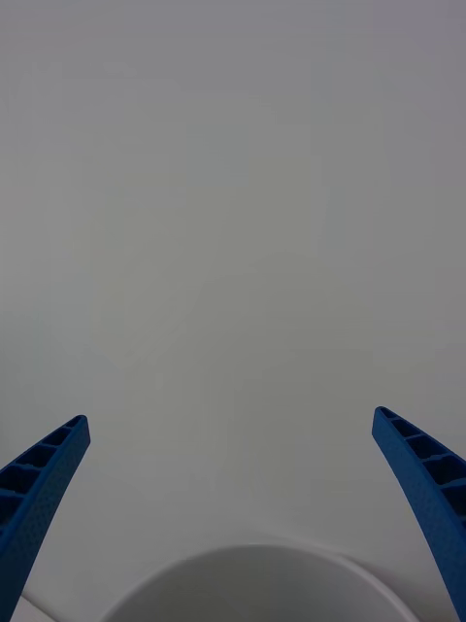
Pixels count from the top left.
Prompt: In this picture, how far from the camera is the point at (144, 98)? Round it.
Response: 0.29 metres

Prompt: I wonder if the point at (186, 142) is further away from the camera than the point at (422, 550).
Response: yep

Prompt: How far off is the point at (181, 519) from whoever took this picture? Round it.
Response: 0.32 metres

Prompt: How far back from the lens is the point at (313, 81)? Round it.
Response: 0.24 metres

